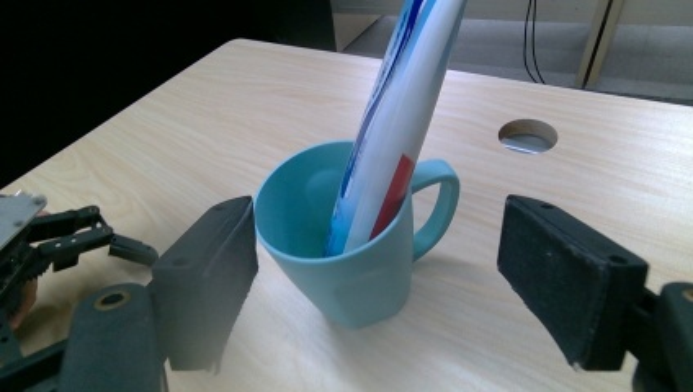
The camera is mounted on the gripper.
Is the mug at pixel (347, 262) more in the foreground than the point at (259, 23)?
yes
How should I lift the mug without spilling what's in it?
Grip it by the handle or sides and keep it upright so the tube inside doesn't tip it over.
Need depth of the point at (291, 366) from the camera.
about 23.3 cm
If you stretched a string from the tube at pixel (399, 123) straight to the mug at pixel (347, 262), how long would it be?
about 6.7 cm
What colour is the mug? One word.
Teal
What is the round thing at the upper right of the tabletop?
A hole in the tabletop
